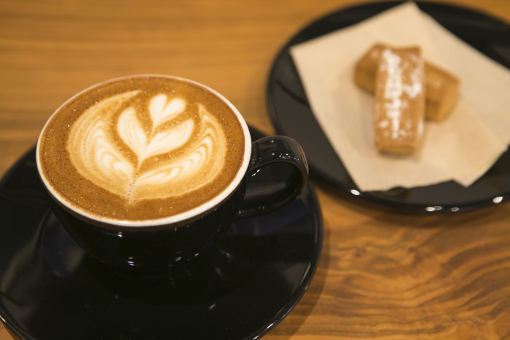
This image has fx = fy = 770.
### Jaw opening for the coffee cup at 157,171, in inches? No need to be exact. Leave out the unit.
4

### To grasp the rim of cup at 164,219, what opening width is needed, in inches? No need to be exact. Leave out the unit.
3

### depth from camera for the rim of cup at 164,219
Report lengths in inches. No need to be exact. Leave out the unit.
13

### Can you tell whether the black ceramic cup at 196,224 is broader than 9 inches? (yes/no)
No.

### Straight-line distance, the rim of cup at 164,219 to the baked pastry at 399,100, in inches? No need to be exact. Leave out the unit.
8

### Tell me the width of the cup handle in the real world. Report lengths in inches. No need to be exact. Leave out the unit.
1

